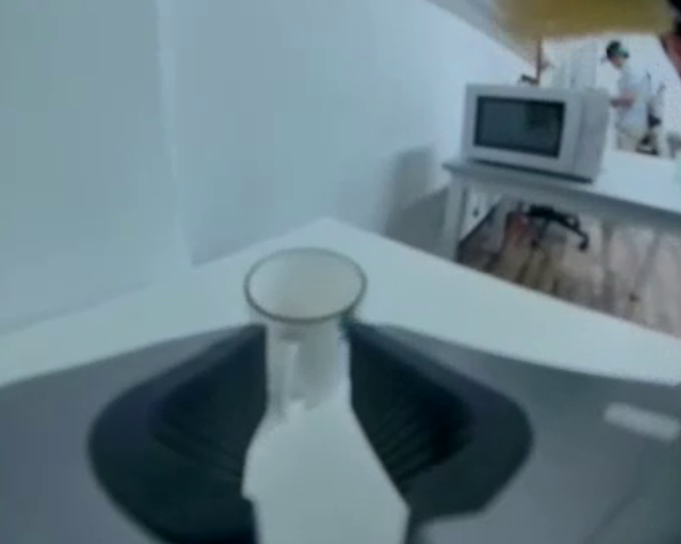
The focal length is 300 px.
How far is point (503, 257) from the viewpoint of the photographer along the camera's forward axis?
76.14 inches

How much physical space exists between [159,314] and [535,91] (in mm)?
982

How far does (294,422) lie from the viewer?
0.23m

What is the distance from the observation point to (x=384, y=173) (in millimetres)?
953

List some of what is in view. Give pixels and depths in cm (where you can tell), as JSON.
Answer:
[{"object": "cup", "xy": [306, 292]}, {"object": "microwave", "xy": [535, 129], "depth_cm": 73.2}]

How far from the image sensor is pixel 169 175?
0.981ft

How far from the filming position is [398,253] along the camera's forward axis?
0.43 metres

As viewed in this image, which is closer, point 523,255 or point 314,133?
point 314,133

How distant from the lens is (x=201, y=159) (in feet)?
1.57

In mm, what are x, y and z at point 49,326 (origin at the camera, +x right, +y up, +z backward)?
(-305, -83, -255)

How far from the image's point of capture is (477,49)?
1247 millimetres

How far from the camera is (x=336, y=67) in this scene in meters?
0.62

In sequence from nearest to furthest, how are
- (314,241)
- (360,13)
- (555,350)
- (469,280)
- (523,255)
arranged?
(555,350) < (469,280) < (314,241) < (360,13) < (523,255)

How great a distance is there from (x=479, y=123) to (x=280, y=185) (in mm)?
661

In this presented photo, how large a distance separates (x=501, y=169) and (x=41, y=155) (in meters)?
1.03

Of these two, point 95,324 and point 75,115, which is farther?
point 95,324

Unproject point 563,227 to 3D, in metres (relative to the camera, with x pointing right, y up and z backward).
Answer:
(1.838, 0.253, -2.251)

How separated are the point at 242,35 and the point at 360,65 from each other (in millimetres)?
374
